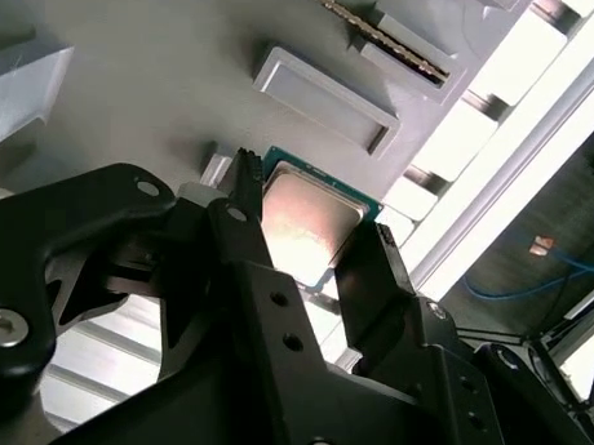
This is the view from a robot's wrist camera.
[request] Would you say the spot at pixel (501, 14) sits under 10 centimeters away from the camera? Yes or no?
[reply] No.
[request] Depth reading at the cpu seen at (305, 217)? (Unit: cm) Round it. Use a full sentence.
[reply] Relative to the camera, the cpu seen at (305, 217) sits at a depth of 15 centimeters.
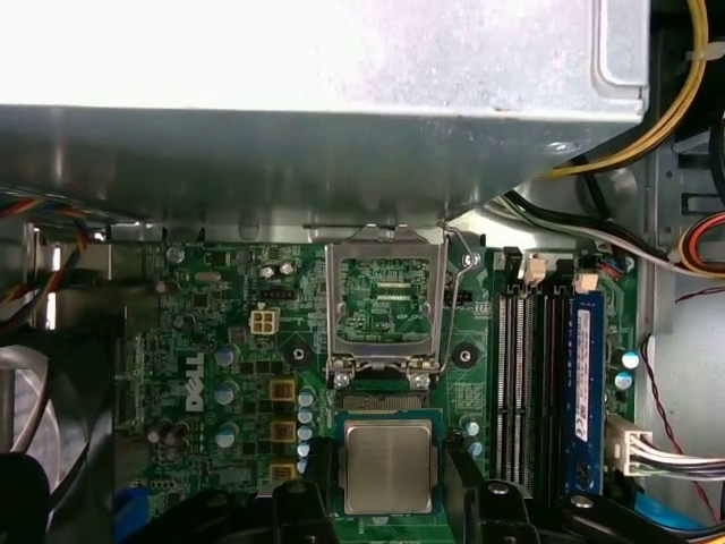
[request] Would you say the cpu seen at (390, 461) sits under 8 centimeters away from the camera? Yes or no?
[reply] No.
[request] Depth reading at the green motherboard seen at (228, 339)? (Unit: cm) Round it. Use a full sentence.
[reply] Relative to the camera, the green motherboard seen at (228, 339) sits at a depth of 20 centimeters.
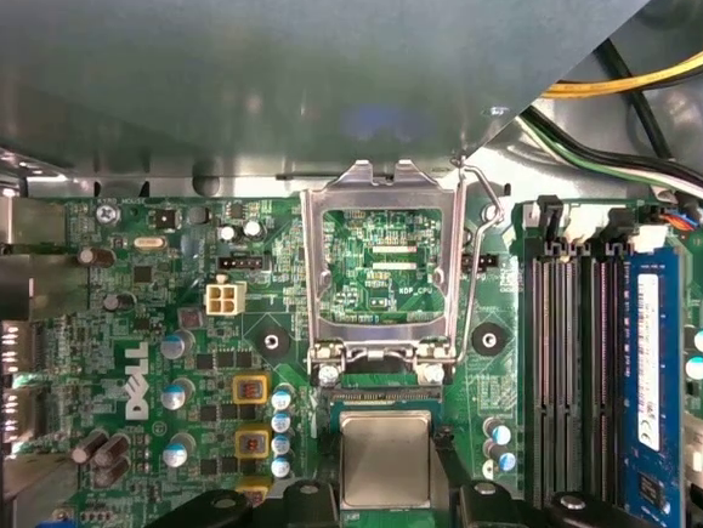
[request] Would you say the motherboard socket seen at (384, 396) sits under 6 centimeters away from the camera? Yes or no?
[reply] No.
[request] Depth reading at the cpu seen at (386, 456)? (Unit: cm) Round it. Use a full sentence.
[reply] Relative to the camera, the cpu seen at (386, 456) sits at a depth of 15 centimeters.
